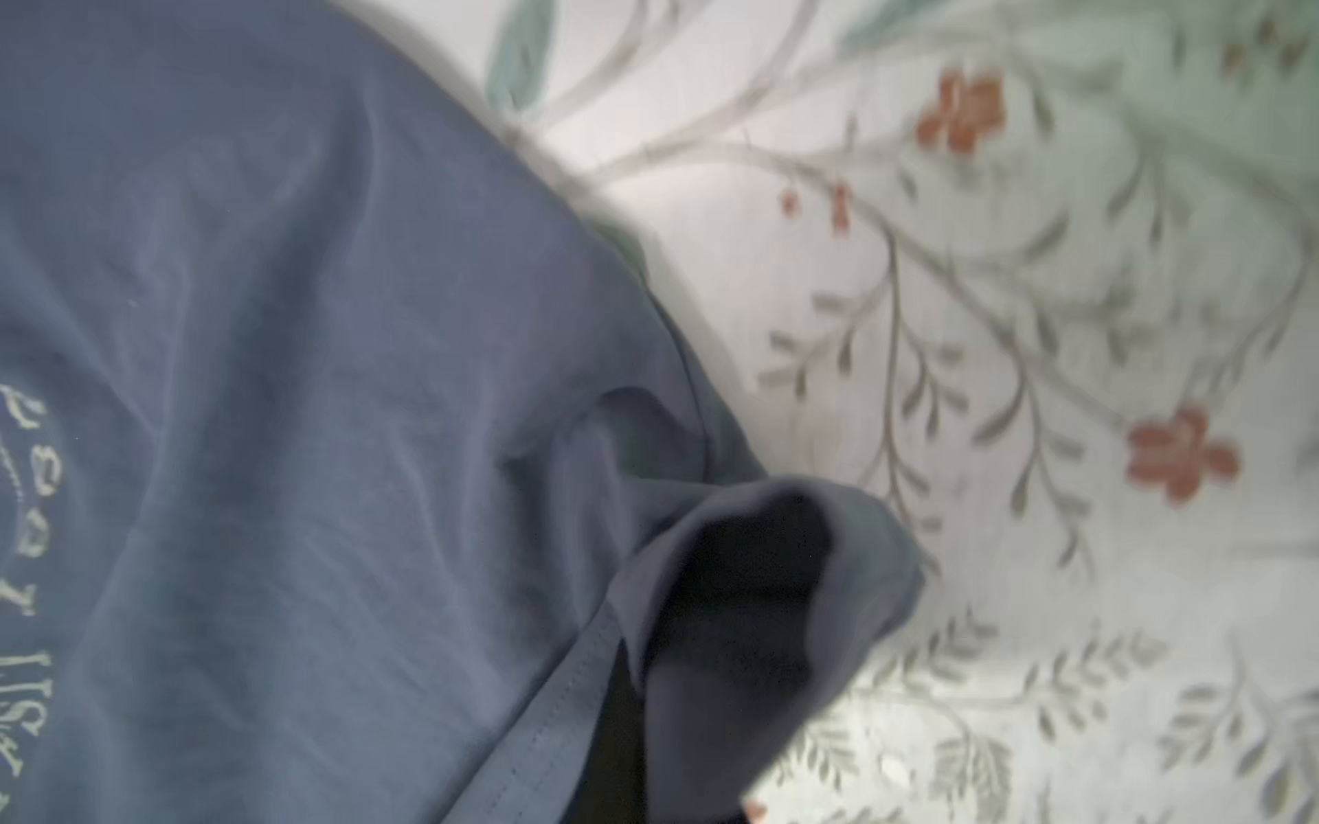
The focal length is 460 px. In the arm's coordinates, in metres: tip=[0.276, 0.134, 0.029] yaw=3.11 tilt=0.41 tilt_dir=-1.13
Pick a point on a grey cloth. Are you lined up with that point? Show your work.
Grey cloth: pixel (409, 476)
Where the gripper would land: (662, 622)
Offset right in the image ≈ -0.061 m
Offset up in the image ≈ 0.032 m
Image right, in the arm's axes = (cos(yaw), sin(yaw)) = (cos(3.11), sin(3.11)) = (-1.000, 0.032)
Image up, in the arm's axes = (-sin(yaw), cos(yaw)) = (-0.032, -1.000)
Move = offset right × image right + offset up × image up = -0.061 × (-1.000, 0.032) + 0.032 × (-0.032, -1.000) = (0.060, -0.034) m
Goal = tip + move = (0.276, 0.134) + (0.060, -0.034) = (0.336, 0.100) m
Length of the move = √(0.060² + (-0.034)²) = 0.069 m
Lined up (within 0.02 m)? 0.069 ≥ 0.02, so no
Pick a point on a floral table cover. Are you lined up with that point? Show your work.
Floral table cover: pixel (964, 218)
Where the gripper would land: (662, 622)
Offset right in the image ≈ 0.060 m
Offset up in the image ≈ 0.084 m
Image right, in the arm's axes = (cos(yaw), sin(yaw)) = (cos(3.11), sin(3.11)) = (-1.000, 0.032)
Image up, in the arm's axes = (-sin(yaw), cos(yaw)) = (-0.032, -1.000)
Move = offset right × image right + offset up × image up = 0.060 × (-1.000, 0.032) + 0.084 × (-0.032, -1.000) = (-0.063, -0.082) m
Goal = tip + move = (0.276, 0.134) + (-0.063, -0.082) = (0.213, 0.052) m
Length of the move = √((-0.063)² + (-0.082)²) = 0.103 m
Lined up (within 0.02 m)? 0.103 ≥ 0.02, so no
